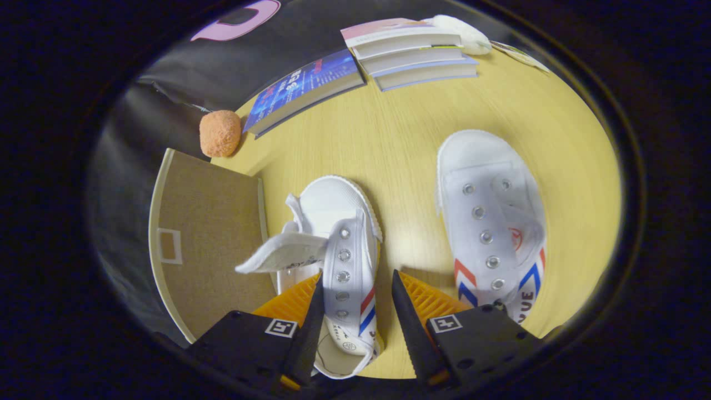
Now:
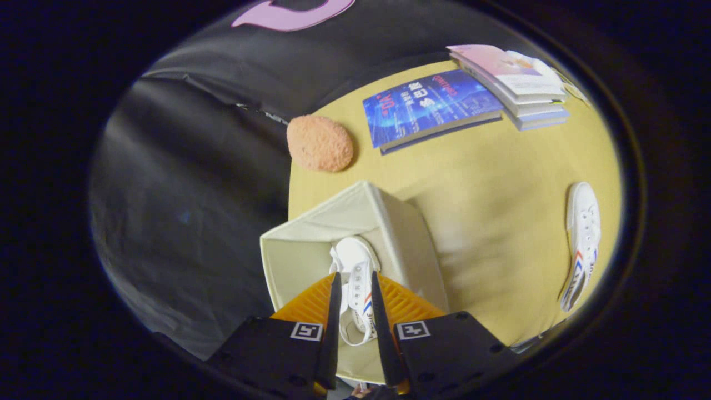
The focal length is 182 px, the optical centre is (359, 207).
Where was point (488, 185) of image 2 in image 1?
[318, 155]
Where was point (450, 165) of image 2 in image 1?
[292, 140]
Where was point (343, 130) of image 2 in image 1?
[231, 121]
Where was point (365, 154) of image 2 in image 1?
[246, 140]
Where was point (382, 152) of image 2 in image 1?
[255, 136]
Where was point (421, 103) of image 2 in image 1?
[287, 87]
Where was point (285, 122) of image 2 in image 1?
hidden
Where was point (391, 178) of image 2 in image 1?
[253, 159]
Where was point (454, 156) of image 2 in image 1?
[298, 131]
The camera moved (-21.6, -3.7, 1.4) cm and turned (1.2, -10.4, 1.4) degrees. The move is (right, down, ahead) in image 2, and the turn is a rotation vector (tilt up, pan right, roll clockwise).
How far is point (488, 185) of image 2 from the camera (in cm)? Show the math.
In image 1: (318, 155)
Lens distortion: too large to triangulate
Estimated depth ≈ 23.2 cm
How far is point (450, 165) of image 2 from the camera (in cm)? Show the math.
In image 1: (292, 140)
Lens distortion: too large to triangulate
Estimated depth ≈ 27.3 cm
